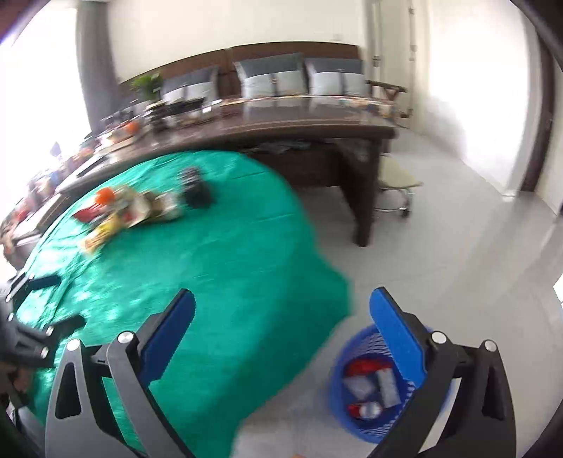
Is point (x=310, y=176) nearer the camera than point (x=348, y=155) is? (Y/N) N.
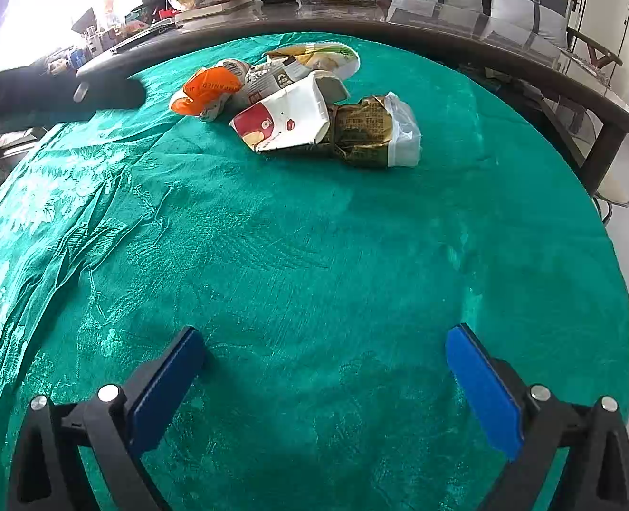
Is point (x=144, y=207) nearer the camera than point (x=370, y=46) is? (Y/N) Y.
